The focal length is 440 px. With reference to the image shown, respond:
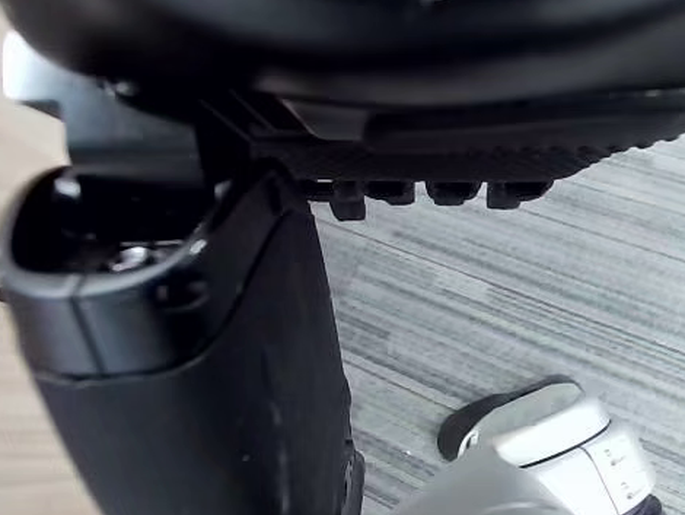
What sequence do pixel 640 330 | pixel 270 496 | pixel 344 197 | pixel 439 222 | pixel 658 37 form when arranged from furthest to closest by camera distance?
1. pixel 439 222
2. pixel 640 330
3. pixel 344 197
4. pixel 270 496
5. pixel 658 37

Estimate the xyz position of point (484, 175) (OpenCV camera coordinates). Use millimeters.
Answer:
(27, -15, 82)

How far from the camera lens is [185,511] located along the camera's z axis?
0.198ft

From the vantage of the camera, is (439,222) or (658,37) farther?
(439,222)

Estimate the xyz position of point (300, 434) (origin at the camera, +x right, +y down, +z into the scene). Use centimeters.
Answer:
(-0.7, 2.8, 6.9)

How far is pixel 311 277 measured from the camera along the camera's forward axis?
7.6cm

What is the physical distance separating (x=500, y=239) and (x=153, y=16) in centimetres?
61.4

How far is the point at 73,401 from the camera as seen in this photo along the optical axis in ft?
0.167

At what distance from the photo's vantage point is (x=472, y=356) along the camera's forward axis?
0.566m

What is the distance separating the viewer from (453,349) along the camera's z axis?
0.577 m

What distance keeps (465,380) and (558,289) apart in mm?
175

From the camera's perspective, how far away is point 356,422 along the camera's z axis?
581mm

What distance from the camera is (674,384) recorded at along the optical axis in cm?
48.8

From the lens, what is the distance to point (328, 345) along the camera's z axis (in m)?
0.085

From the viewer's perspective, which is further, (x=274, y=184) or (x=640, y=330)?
(x=640, y=330)

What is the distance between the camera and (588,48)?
0.146 feet

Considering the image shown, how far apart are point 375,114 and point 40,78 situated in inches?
1.48

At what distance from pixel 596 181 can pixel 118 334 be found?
2.234 ft

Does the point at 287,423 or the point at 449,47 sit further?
the point at 287,423

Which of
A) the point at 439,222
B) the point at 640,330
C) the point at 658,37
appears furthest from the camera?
the point at 439,222

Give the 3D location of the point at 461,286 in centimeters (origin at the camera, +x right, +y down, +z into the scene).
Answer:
(16.7, 4.1, 60.3)

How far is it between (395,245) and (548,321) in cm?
23.9

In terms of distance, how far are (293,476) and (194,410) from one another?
0.025 meters
